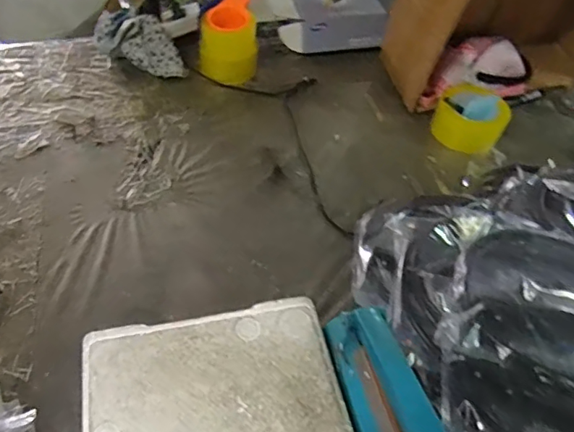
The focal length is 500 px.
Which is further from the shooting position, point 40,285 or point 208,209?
point 208,209

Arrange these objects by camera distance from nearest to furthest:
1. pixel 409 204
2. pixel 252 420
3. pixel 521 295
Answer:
pixel 252 420 < pixel 521 295 < pixel 409 204

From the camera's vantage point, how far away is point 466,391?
0.55m

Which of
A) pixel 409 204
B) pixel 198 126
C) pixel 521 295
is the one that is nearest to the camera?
pixel 521 295

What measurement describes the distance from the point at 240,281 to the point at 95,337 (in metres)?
0.22

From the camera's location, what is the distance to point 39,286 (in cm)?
68.3

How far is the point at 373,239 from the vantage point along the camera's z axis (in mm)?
735

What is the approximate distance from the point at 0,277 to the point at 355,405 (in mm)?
509

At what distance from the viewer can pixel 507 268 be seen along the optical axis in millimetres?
647

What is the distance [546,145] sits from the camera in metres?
0.94

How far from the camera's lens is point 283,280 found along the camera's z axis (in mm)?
725

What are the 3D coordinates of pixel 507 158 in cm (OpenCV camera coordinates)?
(38.6, -10.1, 93.7)

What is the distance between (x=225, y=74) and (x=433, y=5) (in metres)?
0.39

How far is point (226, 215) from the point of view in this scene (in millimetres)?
790

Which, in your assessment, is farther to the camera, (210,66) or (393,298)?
(210,66)

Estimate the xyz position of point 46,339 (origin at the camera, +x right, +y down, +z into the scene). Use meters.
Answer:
(-0.319, 0.164, 0.639)

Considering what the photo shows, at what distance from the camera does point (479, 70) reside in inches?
38.99

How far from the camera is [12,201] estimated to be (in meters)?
0.77

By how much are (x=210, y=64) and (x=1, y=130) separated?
0.41 meters

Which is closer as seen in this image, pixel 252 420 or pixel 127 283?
pixel 252 420

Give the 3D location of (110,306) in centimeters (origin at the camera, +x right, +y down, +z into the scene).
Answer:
(-24.6, 12.6, 67.8)

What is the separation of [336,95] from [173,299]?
52.5cm

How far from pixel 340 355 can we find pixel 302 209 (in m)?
0.28
